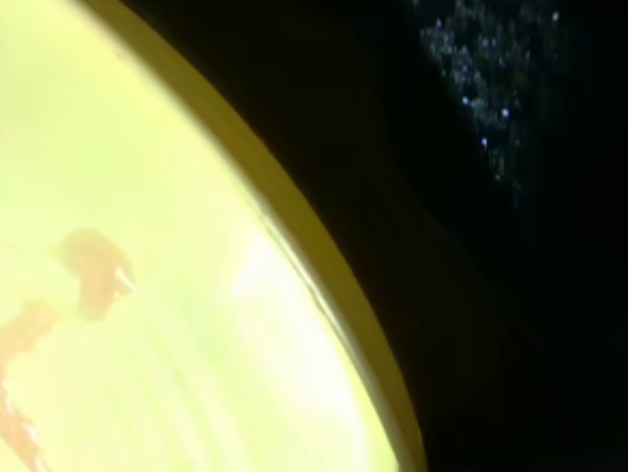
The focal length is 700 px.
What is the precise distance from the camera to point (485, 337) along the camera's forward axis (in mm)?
84

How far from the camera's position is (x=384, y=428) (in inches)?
3.42

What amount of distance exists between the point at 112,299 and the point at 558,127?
6.4 centimetres

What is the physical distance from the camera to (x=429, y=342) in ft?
0.284

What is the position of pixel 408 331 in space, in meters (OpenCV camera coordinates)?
(0.012, 0.012, 0.087)

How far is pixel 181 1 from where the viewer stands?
0.263 feet

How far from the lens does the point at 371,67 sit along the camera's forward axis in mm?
77

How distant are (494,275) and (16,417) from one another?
85 millimetres

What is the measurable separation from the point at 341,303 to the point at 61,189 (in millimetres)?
40

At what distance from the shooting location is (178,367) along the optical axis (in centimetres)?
10.1

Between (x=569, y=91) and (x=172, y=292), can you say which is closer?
(x=569, y=91)

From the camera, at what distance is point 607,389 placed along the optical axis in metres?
0.081

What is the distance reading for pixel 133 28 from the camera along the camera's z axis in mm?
84

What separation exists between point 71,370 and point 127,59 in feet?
0.168

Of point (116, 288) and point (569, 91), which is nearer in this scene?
point (569, 91)

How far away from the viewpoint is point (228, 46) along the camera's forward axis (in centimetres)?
8.0

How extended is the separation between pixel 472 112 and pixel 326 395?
1.65 inches

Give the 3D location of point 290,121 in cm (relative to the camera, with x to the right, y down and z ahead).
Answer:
(-0.2, -1.3, 8.1)

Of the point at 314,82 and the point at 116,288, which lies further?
the point at 116,288

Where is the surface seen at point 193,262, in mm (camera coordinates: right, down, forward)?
(-15, 4, 93)
